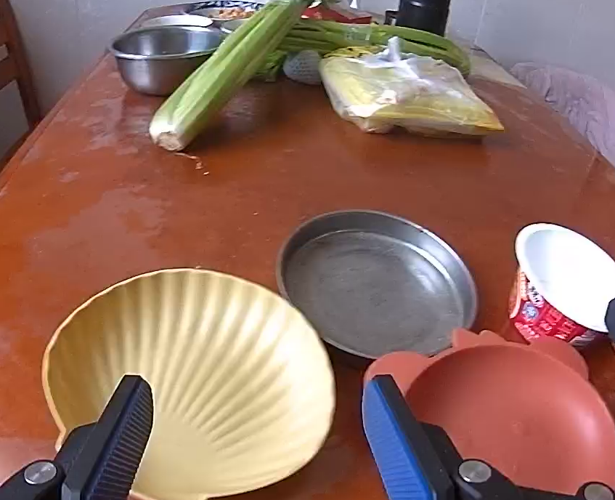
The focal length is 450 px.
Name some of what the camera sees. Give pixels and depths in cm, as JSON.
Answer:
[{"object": "steel mixing bowl", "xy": [165, 56], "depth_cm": 46.3}, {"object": "yellow food bag", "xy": [412, 96], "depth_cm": 47.5}, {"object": "orange-brown table", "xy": [136, 198], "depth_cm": 35.9}, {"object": "salmon plate", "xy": [513, 423], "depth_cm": 23.6}, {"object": "flat steel pan", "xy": [375, 292], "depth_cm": 31.1}, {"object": "yellow shell-shaped plate", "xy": [201, 386], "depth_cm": 22.8}]

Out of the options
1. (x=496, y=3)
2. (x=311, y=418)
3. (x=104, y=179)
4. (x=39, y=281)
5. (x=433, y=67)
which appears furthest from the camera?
(x=496, y=3)

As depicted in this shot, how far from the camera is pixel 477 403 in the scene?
0.243 m

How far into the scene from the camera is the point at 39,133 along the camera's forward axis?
435 mm

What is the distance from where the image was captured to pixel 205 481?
189mm

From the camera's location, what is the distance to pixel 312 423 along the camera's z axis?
0.681 feet

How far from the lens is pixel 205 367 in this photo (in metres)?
0.239

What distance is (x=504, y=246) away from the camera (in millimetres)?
380

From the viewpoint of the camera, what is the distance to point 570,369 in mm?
243

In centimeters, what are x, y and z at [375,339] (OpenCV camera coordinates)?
(4.4, 5.6, 27.9)

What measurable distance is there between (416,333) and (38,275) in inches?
10.56

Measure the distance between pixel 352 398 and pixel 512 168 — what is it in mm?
392

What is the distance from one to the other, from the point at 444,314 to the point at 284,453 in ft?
0.516

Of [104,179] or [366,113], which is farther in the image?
[366,113]

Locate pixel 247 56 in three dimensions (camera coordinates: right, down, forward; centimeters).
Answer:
(-6.0, -21.0, 44.9)

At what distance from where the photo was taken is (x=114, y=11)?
1011mm

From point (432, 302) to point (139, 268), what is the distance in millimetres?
209

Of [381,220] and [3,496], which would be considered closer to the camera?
[3,496]
